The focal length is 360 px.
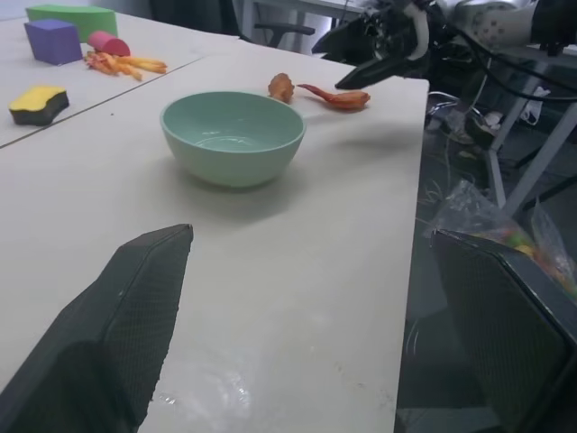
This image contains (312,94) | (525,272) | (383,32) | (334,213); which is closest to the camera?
(525,272)

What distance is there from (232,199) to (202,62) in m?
0.406

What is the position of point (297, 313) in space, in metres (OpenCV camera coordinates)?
(0.006, 0.061, 0.228)

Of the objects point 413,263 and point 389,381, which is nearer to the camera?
point 389,381

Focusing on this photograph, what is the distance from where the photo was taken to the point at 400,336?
22.3cm

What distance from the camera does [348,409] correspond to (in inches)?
7.26

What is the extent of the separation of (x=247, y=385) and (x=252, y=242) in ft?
0.363

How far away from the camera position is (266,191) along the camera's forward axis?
326 millimetres

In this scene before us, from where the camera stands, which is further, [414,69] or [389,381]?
[414,69]

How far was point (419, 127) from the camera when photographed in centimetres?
48.3

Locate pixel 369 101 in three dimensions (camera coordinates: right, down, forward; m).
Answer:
(0.124, -0.179, 0.546)

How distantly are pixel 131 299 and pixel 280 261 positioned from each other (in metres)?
0.200

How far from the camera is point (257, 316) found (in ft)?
0.729

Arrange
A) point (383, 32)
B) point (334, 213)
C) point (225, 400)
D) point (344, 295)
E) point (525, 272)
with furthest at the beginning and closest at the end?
point (383, 32)
point (334, 213)
point (344, 295)
point (225, 400)
point (525, 272)

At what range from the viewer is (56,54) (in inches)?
19.86

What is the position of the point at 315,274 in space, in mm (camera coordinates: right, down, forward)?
(19, 41, 255)

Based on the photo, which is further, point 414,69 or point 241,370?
point 414,69

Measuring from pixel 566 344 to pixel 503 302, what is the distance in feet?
0.046

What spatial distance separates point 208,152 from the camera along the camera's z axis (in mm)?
277

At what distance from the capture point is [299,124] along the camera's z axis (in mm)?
349

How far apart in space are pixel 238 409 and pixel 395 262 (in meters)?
0.158

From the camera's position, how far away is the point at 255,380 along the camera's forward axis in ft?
0.628

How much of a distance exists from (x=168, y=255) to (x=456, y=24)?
440 millimetres
